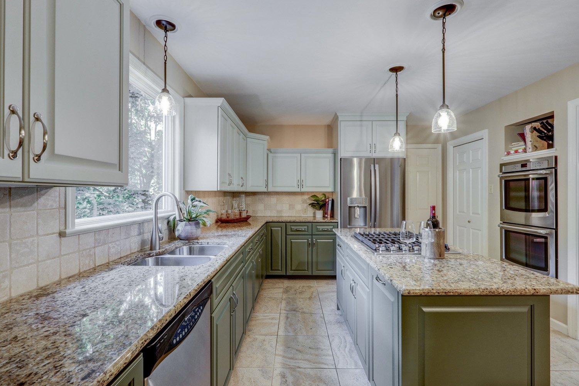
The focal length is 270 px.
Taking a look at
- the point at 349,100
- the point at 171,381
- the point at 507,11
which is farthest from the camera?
the point at 349,100

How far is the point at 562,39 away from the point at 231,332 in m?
3.29

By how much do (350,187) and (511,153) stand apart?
1912 millimetres

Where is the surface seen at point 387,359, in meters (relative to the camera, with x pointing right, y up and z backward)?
(0.50, -0.86, -1.38)

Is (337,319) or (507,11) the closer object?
(507,11)

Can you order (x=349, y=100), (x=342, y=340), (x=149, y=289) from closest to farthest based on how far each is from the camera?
(x=149, y=289) < (x=342, y=340) < (x=349, y=100)

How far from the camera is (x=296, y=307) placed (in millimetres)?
3054

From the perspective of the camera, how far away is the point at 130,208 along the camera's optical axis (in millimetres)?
1955

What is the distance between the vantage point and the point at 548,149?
2.72 metres

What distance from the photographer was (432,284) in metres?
1.23

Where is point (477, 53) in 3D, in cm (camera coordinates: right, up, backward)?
(162, 120, -232)

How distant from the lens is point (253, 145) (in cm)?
417

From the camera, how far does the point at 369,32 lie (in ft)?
6.61

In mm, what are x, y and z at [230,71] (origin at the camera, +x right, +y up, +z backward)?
(-591, 1210, -2686)

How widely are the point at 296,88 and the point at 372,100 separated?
1.09 meters

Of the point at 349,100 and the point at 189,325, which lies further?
the point at 349,100

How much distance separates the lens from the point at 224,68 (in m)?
2.62

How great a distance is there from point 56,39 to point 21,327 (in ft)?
2.92

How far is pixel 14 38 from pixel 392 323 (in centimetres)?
172

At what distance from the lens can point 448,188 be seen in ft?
14.1

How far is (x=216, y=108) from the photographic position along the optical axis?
2709 mm

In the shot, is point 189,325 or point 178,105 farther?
point 178,105

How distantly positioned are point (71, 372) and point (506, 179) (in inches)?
157
